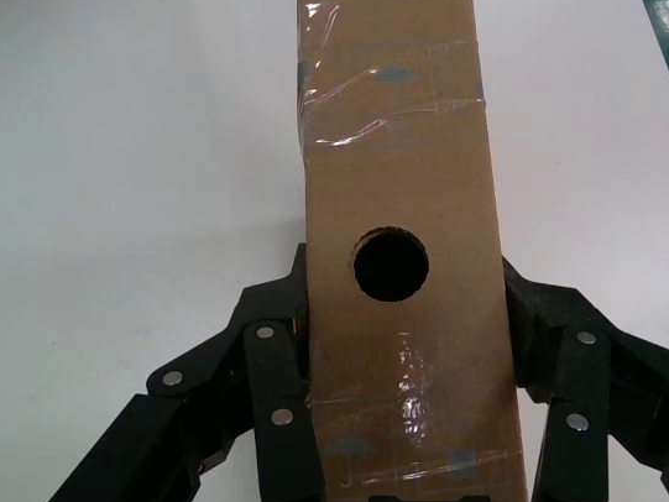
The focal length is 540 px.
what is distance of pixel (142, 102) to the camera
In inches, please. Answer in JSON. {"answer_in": 15.7}
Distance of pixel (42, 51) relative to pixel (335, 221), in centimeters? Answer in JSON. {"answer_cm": 36.9}
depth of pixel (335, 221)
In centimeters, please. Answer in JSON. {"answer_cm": 13.7}
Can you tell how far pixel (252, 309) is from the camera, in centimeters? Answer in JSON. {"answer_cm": 12.8}
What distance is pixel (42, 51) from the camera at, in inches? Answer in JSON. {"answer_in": 16.0}
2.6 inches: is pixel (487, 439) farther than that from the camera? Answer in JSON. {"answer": true}
